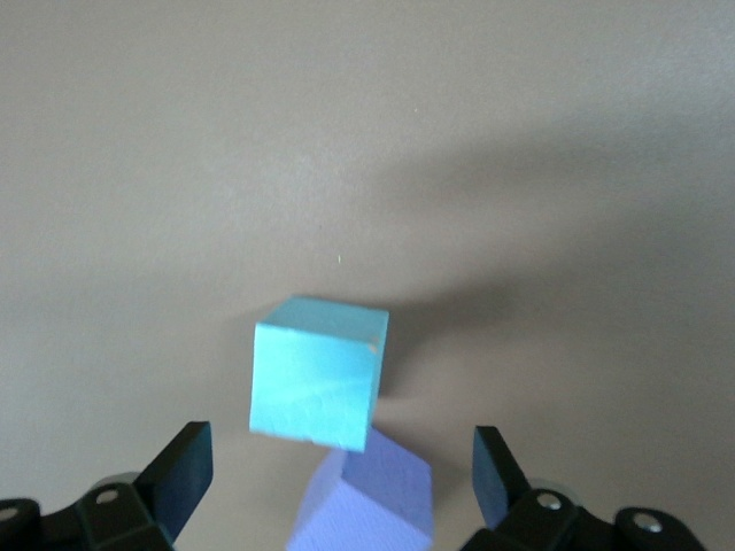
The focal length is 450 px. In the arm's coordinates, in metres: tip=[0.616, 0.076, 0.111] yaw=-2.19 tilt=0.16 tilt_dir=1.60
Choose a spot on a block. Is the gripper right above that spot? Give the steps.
Block: pixel (317, 355)
Where the gripper would land: (364, 386)
Offset right in the image ≈ -0.023 m
Offset up in the image ≈ 0.015 m
Image right, in the arm's axes = (cos(yaw), sin(yaw)) = (cos(-2.19), sin(-2.19)) = (-0.580, -0.814)
Image up, in the arm's axes = (-sin(yaw), cos(yaw)) = (0.814, -0.580)
Move = offset right × image right + offset up × image up = -0.023 × (-0.580, -0.814) + 0.015 × (0.814, -0.580) = (0.026, 0.010) m
New position = tip + move = (0.616, 0.076) + (0.026, 0.010) = (0.642, 0.086) m
Length of the move = √(0.026² + 0.010²) = 0.028 m
Lined up (within 0.02 m)? 0.028 ≥ 0.02, so no
